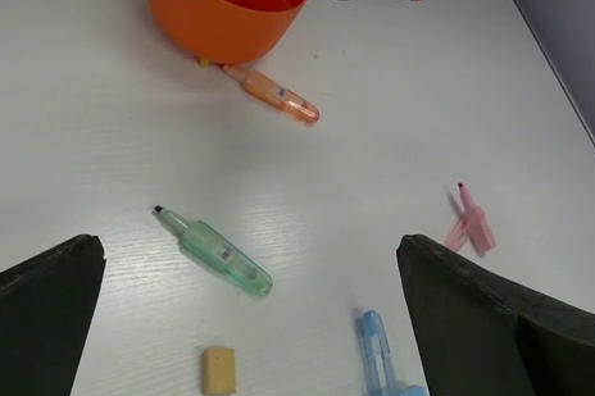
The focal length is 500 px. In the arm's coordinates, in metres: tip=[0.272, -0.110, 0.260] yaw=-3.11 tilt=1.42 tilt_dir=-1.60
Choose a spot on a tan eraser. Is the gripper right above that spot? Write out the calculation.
Tan eraser: pixel (218, 369)
Spot straight below the gripper: (121, 376)
Offset right in the picture ≈ 0.069 m
Offset up in the picture ≈ 0.009 m
Picture right, in the arm's axes = (cos(yaw), sin(yaw)) = (cos(-3.11), sin(-3.11)) = (-1.000, -0.032)
Picture up, in the arm's axes = (-sin(yaw), cos(yaw)) = (0.032, -1.000)
Move = offset right × picture right + offset up × picture up = 0.069 × (-1.000, -0.032) + 0.009 × (0.032, -1.000) = (-0.069, -0.011) m
Goal = tip + move = (0.272, -0.110) + (-0.069, -0.011) = (0.203, -0.121) m
Distance to move = √((-0.069)² + (-0.011)²) = 0.070 m
Lined up (within 0.02 m)? 0.070 ≥ 0.02, so no
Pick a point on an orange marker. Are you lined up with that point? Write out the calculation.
Orange marker: pixel (272, 92)
Spot straight below the gripper: (121, 376)
Offset right in the picture ≈ 0.108 m
Offset up in the picture ≈ 0.276 m
Picture right, in the arm's axes = (cos(yaw), sin(yaw)) = (cos(-3.11), sin(-3.11)) = (-1.000, -0.032)
Picture up, in the arm's axes = (-sin(yaw), cos(yaw)) = (0.032, -1.000)
Move = offset right × picture right + offset up × picture up = 0.108 × (-1.000, -0.032) + 0.276 × (0.032, -1.000) = (-0.099, -0.279) m
Goal = tip + move = (0.272, -0.110) + (-0.099, -0.279) = (0.173, -0.389) m
Distance to move = √((-0.099)² + (-0.279)²) = 0.296 m
Lined up (within 0.02 m)? 0.296 ≥ 0.02, so no
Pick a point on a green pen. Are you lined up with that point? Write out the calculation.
Green pen: pixel (216, 255)
Spot straight below the gripper: (121, 376)
Offset right in the picture ≈ 0.060 m
Offset up in the picture ≈ 0.095 m
Picture right, in the arm's axes = (cos(yaw), sin(yaw)) = (cos(-3.11), sin(-3.11)) = (-1.000, -0.032)
Picture up, in the arm's axes = (-sin(yaw), cos(yaw)) = (0.032, -1.000)
Move = offset right × picture right + offset up × picture up = 0.060 × (-1.000, -0.032) + 0.095 × (0.032, -1.000) = (-0.057, -0.097) m
Goal = tip + move = (0.272, -0.110) + (-0.057, -0.097) = (0.215, -0.207) m
Distance to move = √((-0.057)² + (-0.097)²) = 0.113 m
Lined up (within 0.02 m)? 0.113 ≥ 0.02, so no
